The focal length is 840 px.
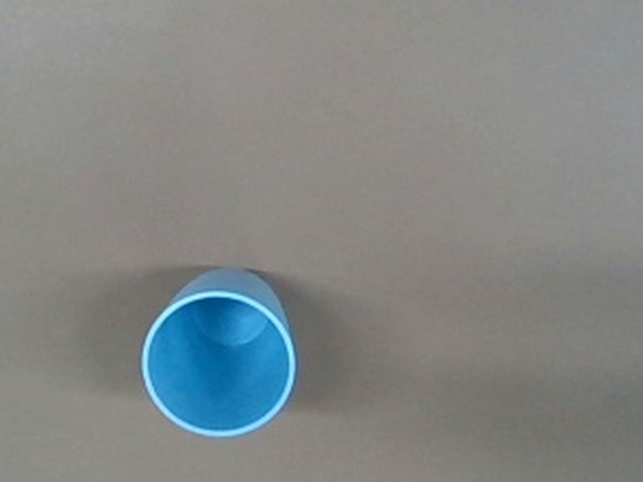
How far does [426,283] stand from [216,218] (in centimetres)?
13.8

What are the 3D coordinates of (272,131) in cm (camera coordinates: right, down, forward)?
(-3.0, -6.7, 51.0)

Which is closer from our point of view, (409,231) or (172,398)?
(172,398)

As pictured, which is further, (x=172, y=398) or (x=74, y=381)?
(x=74, y=381)

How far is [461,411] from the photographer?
1.812ft

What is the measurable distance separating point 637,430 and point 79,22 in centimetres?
43.6

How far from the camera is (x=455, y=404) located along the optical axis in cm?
55.1

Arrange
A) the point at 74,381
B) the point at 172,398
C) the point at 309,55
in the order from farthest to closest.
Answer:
the point at 74,381 → the point at 309,55 → the point at 172,398

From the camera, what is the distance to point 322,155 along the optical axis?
0.514 m

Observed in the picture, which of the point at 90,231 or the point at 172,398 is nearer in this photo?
the point at 172,398

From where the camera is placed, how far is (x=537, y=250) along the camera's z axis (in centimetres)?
53.2

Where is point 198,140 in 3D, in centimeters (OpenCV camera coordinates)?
(-7.5, -6.2, 50.9)

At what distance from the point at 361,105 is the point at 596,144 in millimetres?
144

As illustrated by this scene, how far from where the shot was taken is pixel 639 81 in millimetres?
513

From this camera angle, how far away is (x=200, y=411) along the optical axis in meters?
0.455

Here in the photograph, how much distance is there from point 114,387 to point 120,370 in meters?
0.013

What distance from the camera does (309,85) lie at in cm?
50.5

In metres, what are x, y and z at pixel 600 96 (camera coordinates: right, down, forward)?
(0.167, -0.087, 0.513)

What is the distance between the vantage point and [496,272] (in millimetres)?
534

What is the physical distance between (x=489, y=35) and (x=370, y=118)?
85 millimetres

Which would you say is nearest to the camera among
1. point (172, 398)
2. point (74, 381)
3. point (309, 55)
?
point (172, 398)

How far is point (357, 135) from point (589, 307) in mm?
183

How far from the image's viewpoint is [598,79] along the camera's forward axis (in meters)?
0.511
